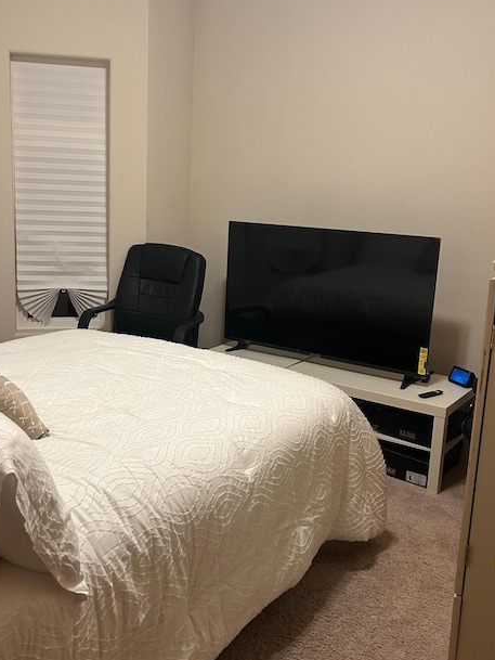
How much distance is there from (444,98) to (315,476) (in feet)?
7.58

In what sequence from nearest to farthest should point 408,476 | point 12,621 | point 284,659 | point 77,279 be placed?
point 12,621, point 284,659, point 408,476, point 77,279

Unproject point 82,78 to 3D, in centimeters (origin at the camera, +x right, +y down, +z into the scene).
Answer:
(-99, -150, 389)

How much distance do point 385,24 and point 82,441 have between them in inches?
116

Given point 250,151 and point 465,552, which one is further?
point 250,151

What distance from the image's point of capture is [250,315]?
13.1 feet

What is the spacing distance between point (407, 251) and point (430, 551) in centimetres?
146

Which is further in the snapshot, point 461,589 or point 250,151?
point 250,151

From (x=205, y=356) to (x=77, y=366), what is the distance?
54cm

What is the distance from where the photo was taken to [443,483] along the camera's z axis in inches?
133

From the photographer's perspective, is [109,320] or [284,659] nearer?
[284,659]

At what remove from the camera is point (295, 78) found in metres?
3.96

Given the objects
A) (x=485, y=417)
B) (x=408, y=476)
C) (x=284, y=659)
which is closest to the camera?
(x=485, y=417)

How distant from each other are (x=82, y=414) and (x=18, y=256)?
225 centimetres

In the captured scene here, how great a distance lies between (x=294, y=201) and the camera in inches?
160

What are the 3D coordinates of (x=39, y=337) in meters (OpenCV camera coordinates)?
(-0.96, 0.03, 2.99)

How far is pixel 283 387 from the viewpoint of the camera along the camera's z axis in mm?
2404

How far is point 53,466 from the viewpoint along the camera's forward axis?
1.66 m

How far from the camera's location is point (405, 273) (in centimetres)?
343

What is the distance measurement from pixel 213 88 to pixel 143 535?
3403mm

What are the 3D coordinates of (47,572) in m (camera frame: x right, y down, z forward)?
(-0.40, 0.48, 1.30)

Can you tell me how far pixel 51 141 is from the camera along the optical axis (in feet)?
12.8

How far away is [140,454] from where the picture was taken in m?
1.75
